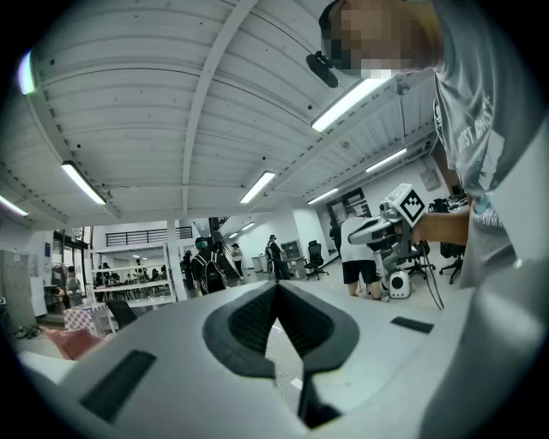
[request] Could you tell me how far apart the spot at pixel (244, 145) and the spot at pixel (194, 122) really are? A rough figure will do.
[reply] about 85 centimeters
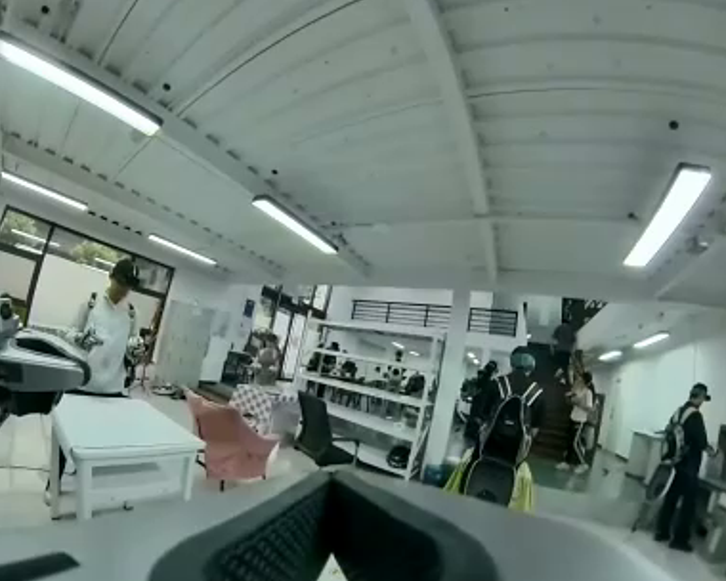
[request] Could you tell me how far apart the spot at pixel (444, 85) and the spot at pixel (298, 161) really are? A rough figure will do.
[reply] about 135 centimeters
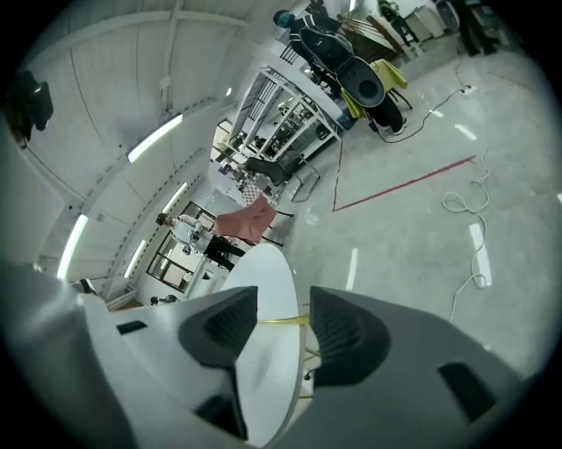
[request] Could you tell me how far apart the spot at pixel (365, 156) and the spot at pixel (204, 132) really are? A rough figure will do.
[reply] about 403 centimeters
